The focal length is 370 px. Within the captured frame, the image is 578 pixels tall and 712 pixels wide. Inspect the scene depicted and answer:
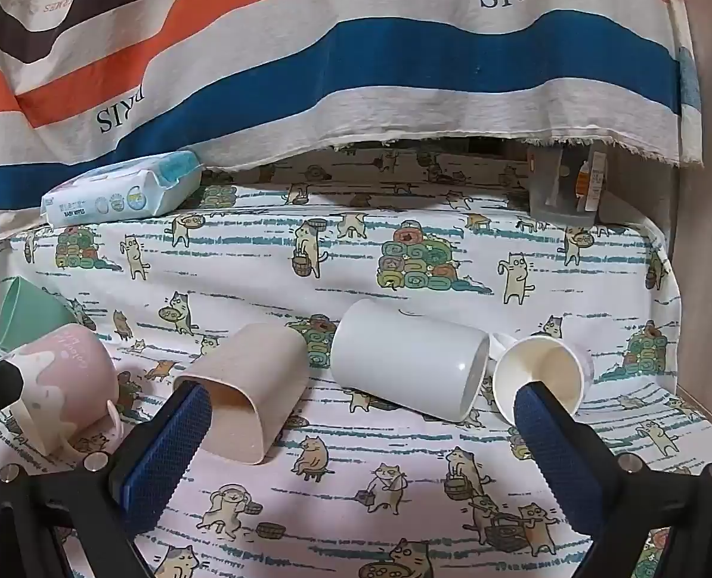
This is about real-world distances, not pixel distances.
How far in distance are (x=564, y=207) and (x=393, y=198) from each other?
7.38 inches

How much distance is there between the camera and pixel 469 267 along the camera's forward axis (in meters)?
0.335

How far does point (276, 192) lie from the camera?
423 millimetres

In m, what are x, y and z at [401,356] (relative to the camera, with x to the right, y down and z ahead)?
(0.034, 0.051, 0.273)

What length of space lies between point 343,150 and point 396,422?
1.144 feet

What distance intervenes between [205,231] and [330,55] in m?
0.205

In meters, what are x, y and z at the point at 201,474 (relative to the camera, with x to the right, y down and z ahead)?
(-0.107, 0.129, 0.216)

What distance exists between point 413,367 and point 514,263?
0.151 m

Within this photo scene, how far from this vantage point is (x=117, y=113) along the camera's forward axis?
40.4 centimetres

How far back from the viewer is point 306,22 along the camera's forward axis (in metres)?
0.288

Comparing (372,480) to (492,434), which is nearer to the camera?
(372,480)

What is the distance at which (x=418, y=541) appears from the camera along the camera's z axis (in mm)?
169

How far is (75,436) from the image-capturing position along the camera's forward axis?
0.211 meters

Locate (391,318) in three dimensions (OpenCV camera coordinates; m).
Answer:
(0.028, 0.024, 0.292)

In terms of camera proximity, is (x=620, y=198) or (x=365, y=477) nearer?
(x=365, y=477)

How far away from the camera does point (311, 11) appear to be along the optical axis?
0.917 ft

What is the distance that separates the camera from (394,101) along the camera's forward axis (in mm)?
272

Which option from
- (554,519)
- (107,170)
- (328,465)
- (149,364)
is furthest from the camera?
(107,170)

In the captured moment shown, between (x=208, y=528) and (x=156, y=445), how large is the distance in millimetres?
148

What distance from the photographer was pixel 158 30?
0.338m

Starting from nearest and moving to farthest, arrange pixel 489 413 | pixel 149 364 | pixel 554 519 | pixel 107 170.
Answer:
pixel 554 519, pixel 489 413, pixel 149 364, pixel 107 170

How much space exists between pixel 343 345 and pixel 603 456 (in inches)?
9.45

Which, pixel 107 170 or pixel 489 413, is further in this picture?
pixel 107 170
